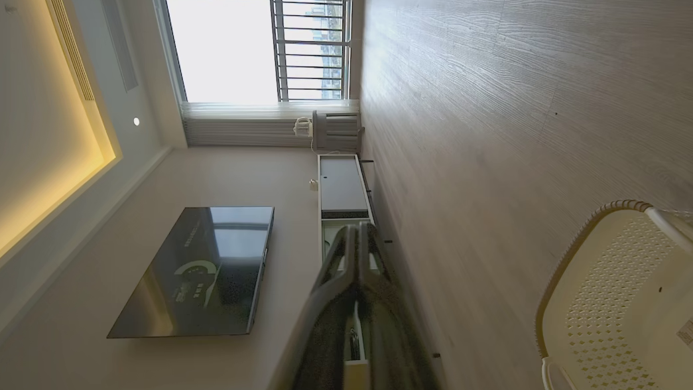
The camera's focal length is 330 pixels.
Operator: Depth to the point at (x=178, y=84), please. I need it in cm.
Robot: about 395.9 cm
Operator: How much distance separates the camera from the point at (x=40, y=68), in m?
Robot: about 2.573 m
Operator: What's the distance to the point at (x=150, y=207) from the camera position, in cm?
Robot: about 299.8 cm
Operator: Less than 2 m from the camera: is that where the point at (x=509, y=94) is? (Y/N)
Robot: Y
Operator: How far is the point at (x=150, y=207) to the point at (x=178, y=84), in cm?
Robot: about 176.8 cm
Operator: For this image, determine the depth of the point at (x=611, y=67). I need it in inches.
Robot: about 20.2 in
